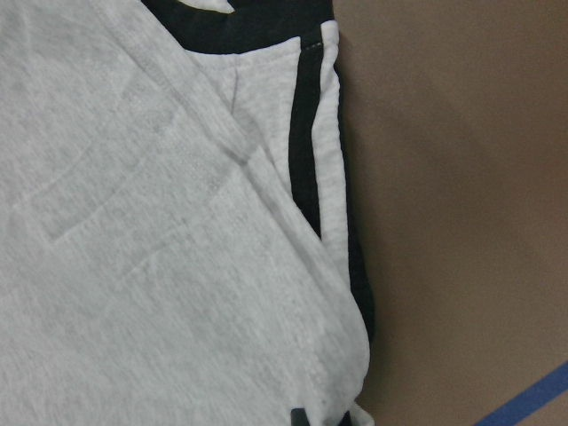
<question>camera to the spot at (353, 31) distance pls
Answer in cm. Roughly is fine. Number only.</question>
<answer>18</answer>
<question>Could you estimate how far the spot at (203, 398) is from the camera (cm)? Roughly is fine. Number only.</question>
<answer>19</answer>
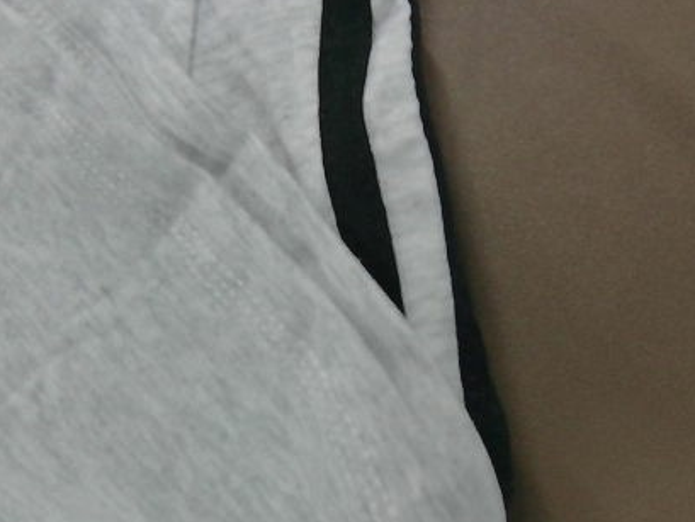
<question>camera to the spot at (55, 424) distance pls
Answer in cm. Roughly is fine. Number only.</question>
<answer>18</answer>
<question>Could you estimate how far the spot at (495, 225) is from the camera (cm)? Roughly is fine. Number only.</question>
<answer>17</answer>
